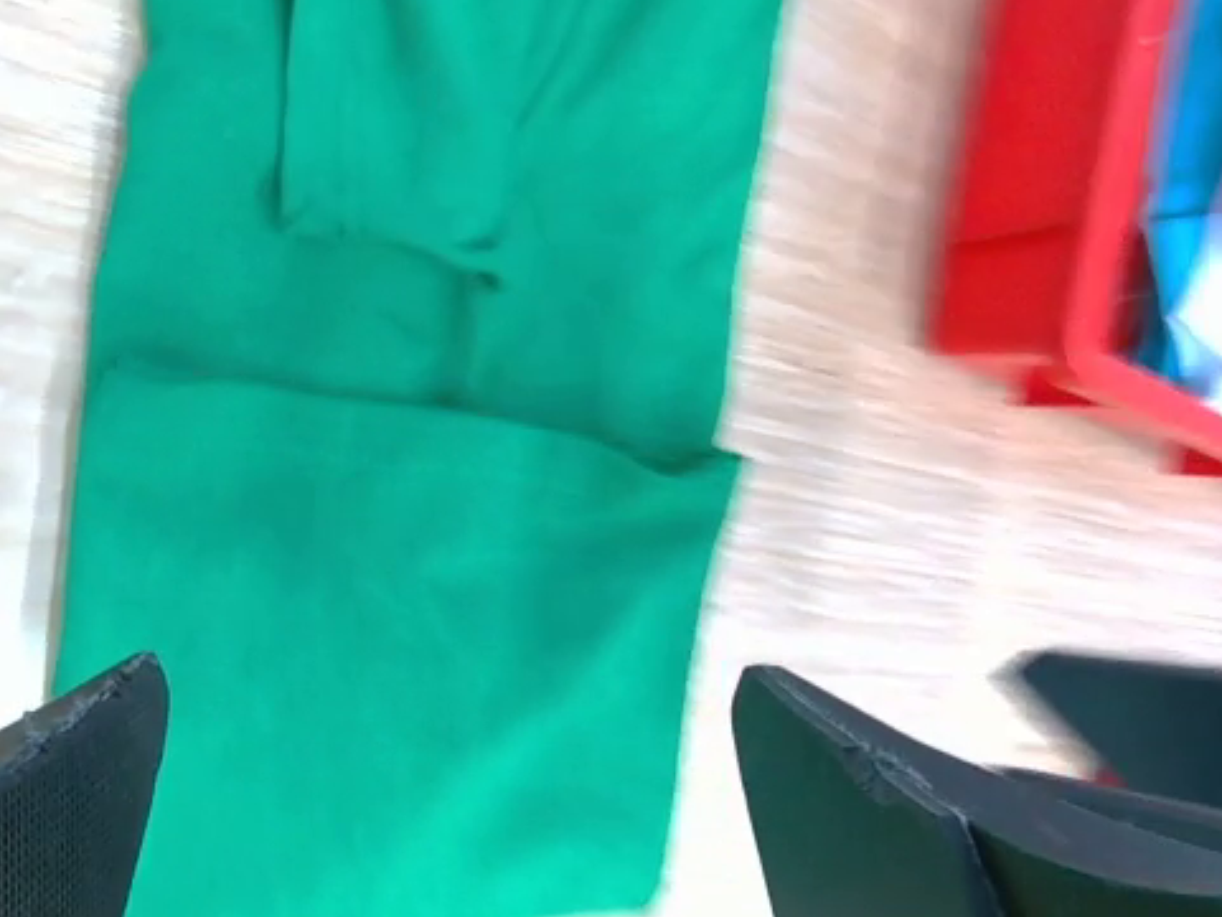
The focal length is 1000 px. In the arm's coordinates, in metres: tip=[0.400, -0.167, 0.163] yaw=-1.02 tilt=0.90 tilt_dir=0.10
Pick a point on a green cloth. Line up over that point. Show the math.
Green cloth: at (407, 481)
Going straight down, the gripper lands at: (200, 583)
Offset right in the image ≈ 0.062 m
Offset up in the image ≈ 0.029 m
Image right, in the arm's axes = (cos(yaw), sin(yaw)) = (cos(-1.02), sin(-1.02)) = (0.523, -0.852)
Image up, in the arm's axes = (-sin(yaw), cos(yaw)) = (0.852, 0.523)
Move = offset right × image right + offset up × image up = 0.062 × (0.523, -0.852) + 0.029 × (0.852, 0.523) = (0.057, -0.038) m
Goal = tip + move = (0.400, -0.167) + (0.057, -0.038) = (0.457, -0.205) m
Distance to move = √(0.057² + (-0.038)²) = 0.069 m
Lined up to begin with (within 0.02 m)? 0.069 ≥ 0.02, so no
